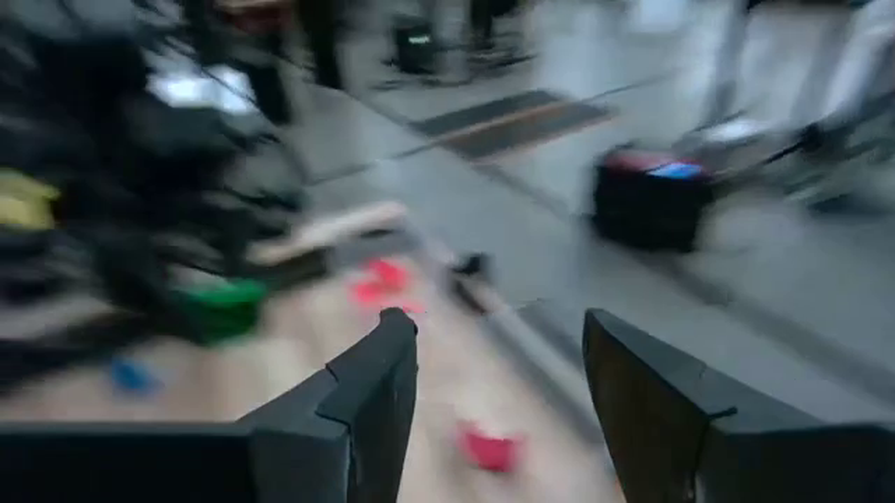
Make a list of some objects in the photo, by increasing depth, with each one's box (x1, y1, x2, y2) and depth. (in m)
green object: [183, 279, 267, 345]; 0.263 m
red object: [460, 422, 522, 472]; 0.442 m
blue object: [110, 359, 159, 394]; 0.559 m
red object: [352, 282, 383, 306]; 0.676 m
red object: [368, 260, 408, 292]; 0.677 m
blue object: [649, 163, 702, 179]; 2.000 m
black box: [592, 148, 713, 252]; 2.078 m
red object: [606, 150, 675, 172]; 2.097 m
black box: [392, 15, 436, 75]; 4.910 m

